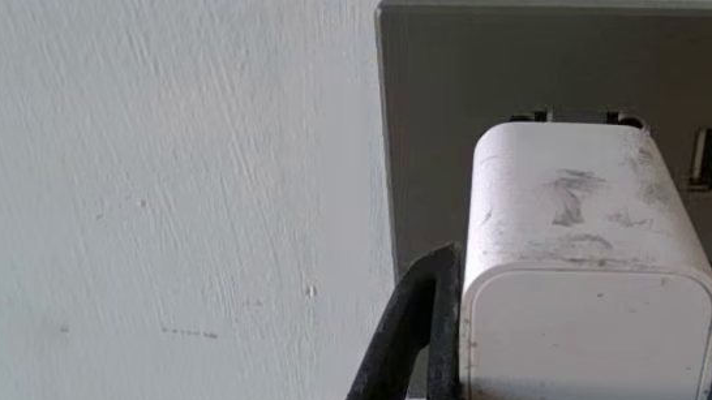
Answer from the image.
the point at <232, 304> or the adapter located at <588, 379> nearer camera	the adapter located at <588, 379>
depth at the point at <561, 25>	0.147 m
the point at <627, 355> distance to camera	0.088 m
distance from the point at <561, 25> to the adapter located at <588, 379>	0.077 m
